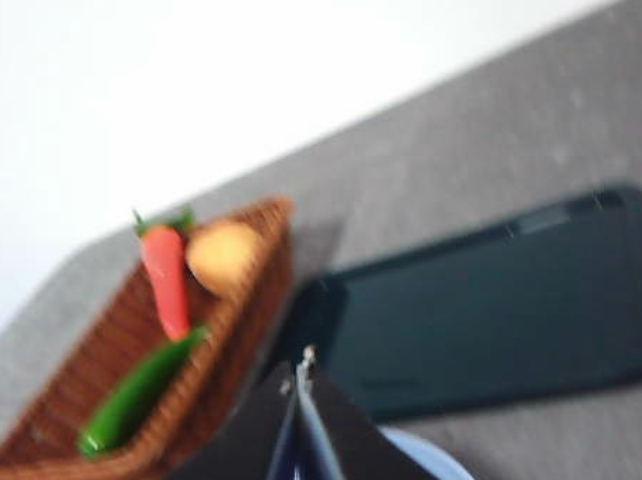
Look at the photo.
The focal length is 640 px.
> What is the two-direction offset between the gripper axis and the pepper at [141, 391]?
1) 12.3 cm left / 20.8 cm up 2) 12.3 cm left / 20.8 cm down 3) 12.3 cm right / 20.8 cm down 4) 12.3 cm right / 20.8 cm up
2) 12.3 cm left / 20.8 cm down
